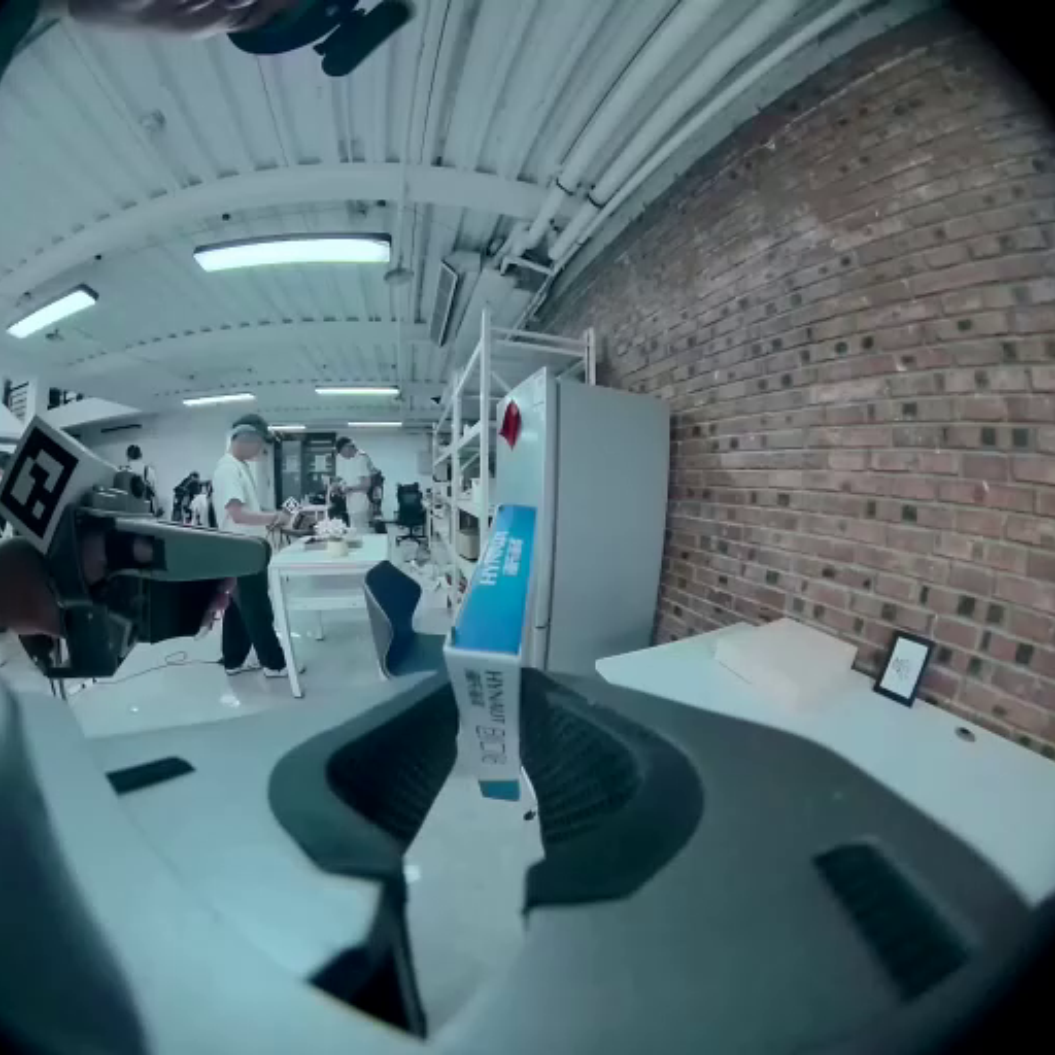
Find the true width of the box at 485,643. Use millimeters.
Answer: Around 23 millimeters, I'd say.
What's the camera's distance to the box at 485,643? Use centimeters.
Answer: Somewhere near 8.8 centimeters.
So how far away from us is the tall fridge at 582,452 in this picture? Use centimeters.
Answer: About 95.7 centimeters.
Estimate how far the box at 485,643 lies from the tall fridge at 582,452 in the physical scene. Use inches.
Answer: Roughly 37.8 inches.
